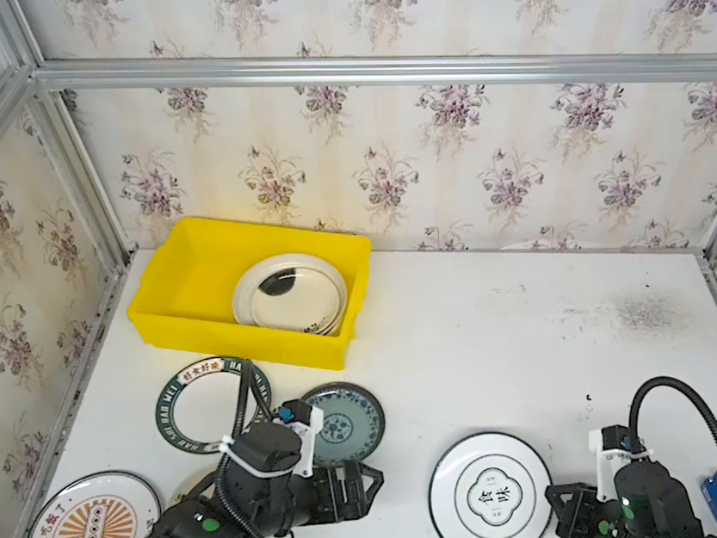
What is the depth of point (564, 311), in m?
1.154
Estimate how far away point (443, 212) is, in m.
1.227
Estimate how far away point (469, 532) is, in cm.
87.4
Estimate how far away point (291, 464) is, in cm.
64.4
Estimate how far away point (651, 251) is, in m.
1.289
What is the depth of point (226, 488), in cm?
62.8
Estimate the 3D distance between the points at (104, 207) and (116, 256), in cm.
10.9
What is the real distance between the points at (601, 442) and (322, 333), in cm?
48.9
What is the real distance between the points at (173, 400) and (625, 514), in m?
0.696
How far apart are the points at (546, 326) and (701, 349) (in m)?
0.271
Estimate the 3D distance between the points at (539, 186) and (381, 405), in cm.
52.6
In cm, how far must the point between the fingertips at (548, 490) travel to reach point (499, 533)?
8.9
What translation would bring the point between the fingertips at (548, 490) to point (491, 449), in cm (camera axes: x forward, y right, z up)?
6.5, -6.8, 4.0
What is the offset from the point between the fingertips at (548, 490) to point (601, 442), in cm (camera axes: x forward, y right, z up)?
-6.5, 5.0, 7.8
